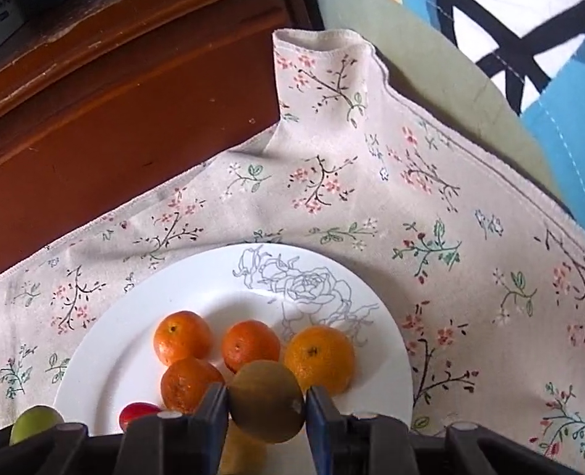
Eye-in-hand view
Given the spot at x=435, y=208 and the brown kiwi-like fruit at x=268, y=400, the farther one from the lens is the spot at x=435, y=208.
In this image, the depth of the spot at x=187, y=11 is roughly 10.7 inches.
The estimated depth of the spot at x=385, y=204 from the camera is 11.5 inches.
